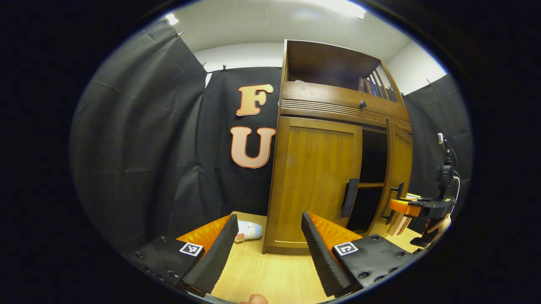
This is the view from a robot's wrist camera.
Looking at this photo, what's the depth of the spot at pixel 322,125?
It's about 360 mm away.

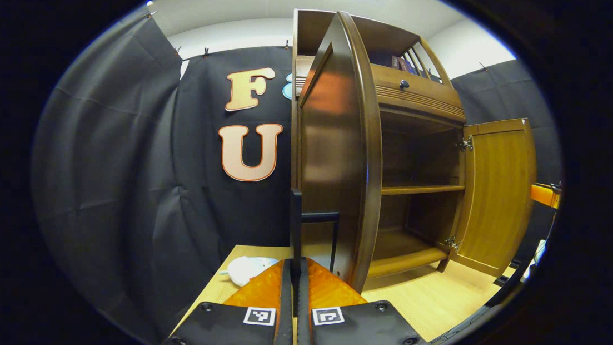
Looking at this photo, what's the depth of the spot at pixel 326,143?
It's about 213 mm away.

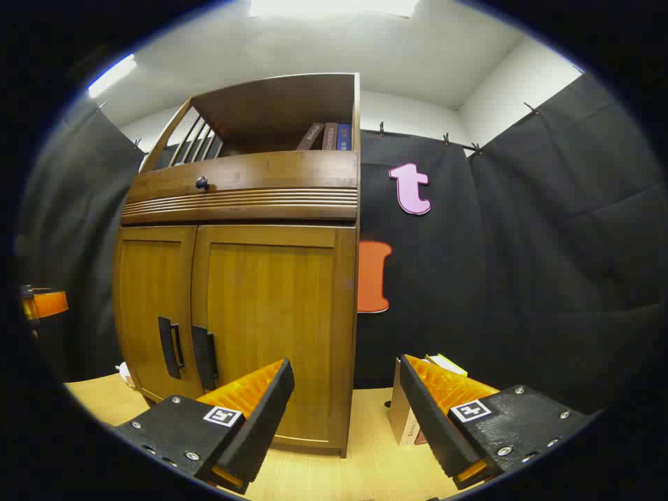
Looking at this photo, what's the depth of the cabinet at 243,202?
It's about 351 mm away.

